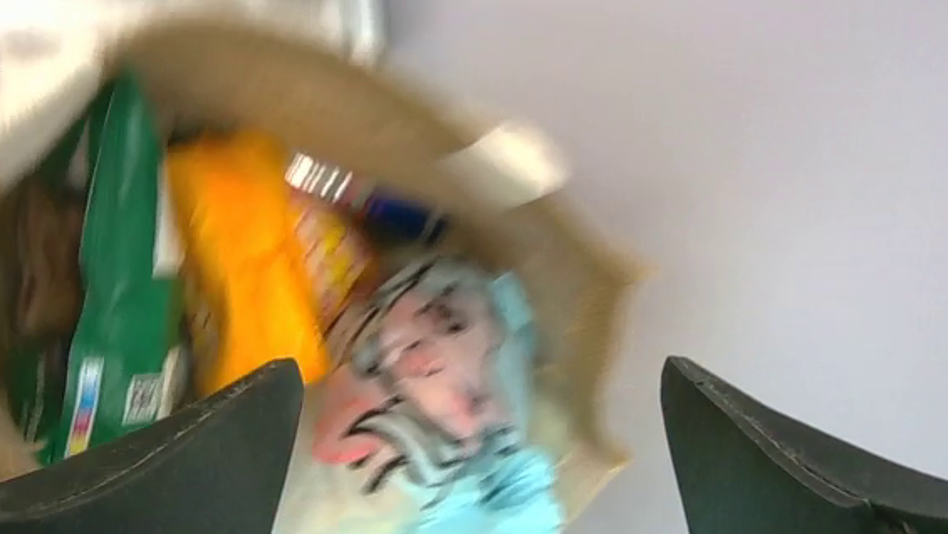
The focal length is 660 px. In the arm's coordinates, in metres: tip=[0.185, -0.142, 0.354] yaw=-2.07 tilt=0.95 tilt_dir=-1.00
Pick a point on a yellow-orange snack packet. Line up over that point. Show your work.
Yellow-orange snack packet: at (249, 293)
Where the gripper would land: (256, 301)
Error right in the picture ≈ -0.002 m
Error up in the picture ≈ 0.004 m
Picture right, in the arm's axes = (cos(yaw), sin(yaw)) = (cos(-2.07), sin(-2.07)) = (-0.479, -0.878)
Picture up, in the arm's axes = (-sin(yaw), cos(yaw)) = (0.878, -0.479)
Move = error right × picture right + error up × picture up = -0.002 × (-0.479, -0.878) + 0.004 × (0.878, -0.479) = (0.004, 0.000) m
Target = tip + move = (0.185, -0.142) + (0.004, 0.000) = (0.189, -0.142) m
Distance to move = √(0.004² + 0.000²) = 0.004 m
Lined up before the move (within 0.02 m)? 0.004 < 0.02, so yes
